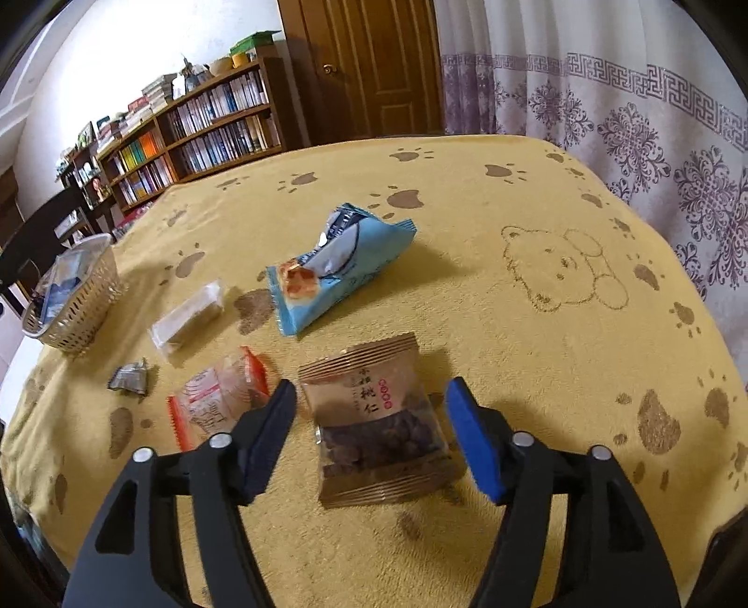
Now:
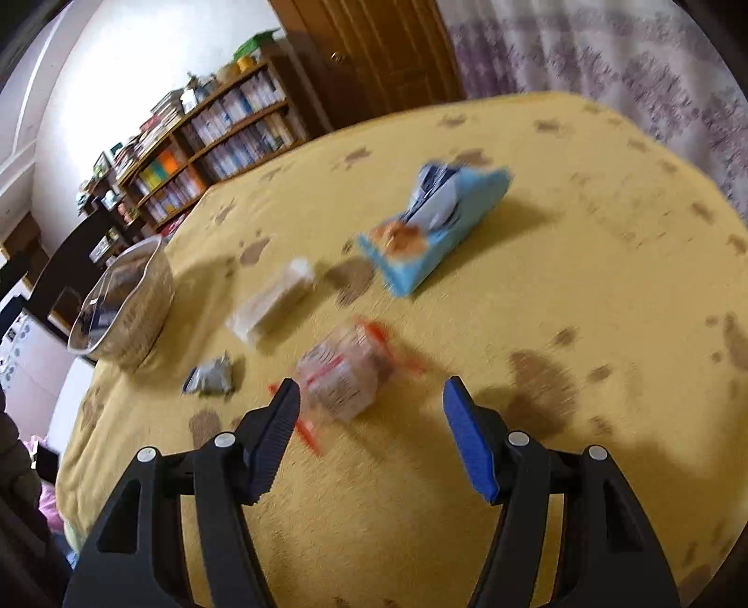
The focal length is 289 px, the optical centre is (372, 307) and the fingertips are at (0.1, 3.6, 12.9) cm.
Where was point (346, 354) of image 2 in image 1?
[222, 383]
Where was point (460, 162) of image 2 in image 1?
[389, 203]
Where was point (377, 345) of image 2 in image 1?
[254, 378]
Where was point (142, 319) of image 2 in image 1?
[84, 313]
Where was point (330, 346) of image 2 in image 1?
[214, 373]
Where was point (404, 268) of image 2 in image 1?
[294, 309]
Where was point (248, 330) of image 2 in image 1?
[163, 342]
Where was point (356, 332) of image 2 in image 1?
[243, 362]
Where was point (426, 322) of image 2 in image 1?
[304, 363]
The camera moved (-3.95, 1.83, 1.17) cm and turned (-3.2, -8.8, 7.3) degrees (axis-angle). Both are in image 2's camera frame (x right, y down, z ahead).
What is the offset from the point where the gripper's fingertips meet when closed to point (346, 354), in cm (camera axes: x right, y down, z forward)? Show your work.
In image 1: (222, 383)
Lens distortion: too large to triangulate
Depth ≈ 13.3 cm
Right of the camera = (x − centre x) × depth ÷ focal length = (346 − 372) × 13.3 ÷ 289 = -1.2 cm
Down from the camera = (y − centre y) × depth ÷ focal length = (354 − 307) × 13.3 ÷ 289 = 2.2 cm
From the fingertips = (right, down, depth) − fingertips = (-1.2, 2.2, 13.3) − (0.1, 3.6, 12.9) = (-1.3, -1.4, 0.4) cm
Between the fingers? maybe
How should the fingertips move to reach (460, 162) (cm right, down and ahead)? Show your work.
In image 1: (389, 203)
Lens distortion: too large to triangulate
Depth ≈ 25.0 cm
Right of the camera ≈ 8.7 cm
Down from the camera ≈ -14.4 cm
From the fingertips = (right, down, depth) − fingertips = (8.7, -14.4, 25.0) − (0.1, 3.6, 12.9) = (8.6, -18.0, 12.1) cm
Between the fingers? no
